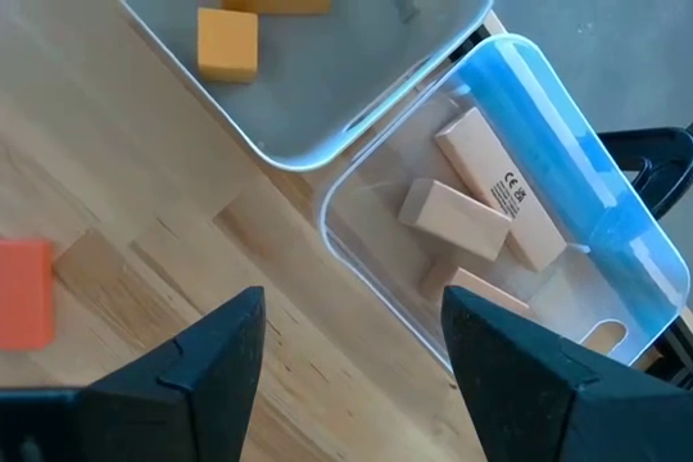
- wrist-cam gripper alignment to the orange-yellow block @ 226,27 (cm): 5.8 left, 8.0 up
- fingers to the orange block @ 16,258 forward along the gripper's axis (cm): 11.0
- TCP centering move for the plain pale wood block @ 469,143 (cm): 8.5 right, 1.6 up
- forward reach from the fingertips to the orange-yellow block @ 226,27 (cm): 14.1
- the orange block @ 16,258 L-R distance from jaws (cm): 17.6 left
